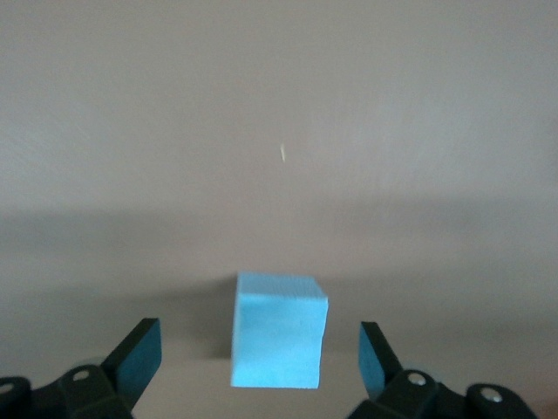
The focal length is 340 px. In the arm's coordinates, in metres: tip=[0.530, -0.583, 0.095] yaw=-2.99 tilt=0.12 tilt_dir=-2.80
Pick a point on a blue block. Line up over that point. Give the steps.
Blue block: pixel (280, 333)
Spot straight below the gripper: (257, 318)
Offset right in the picture ≈ 0.013 m
Offset up in the picture ≈ -0.010 m
Picture right, in the arm's axes = (cos(yaw), sin(yaw)) = (cos(-2.99), sin(-2.99)) = (-0.989, -0.151)
Picture up, in the arm's axes = (-sin(yaw), cos(yaw)) = (0.151, -0.989)
Move = offset right · picture right + offset up · picture up = 0.013 · (-0.989, -0.151) + (-0.010) · (0.151, -0.989) = (-0.014, 0.008) m
New position = tip + move = (0.530, -0.583) + (-0.014, 0.008) = (0.516, -0.575) m
Distance to move = √((-0.014)² + 0.008²) = 0.016 m
Already lined up (within 0.02 m)? 0.016 < 0.02, so yes
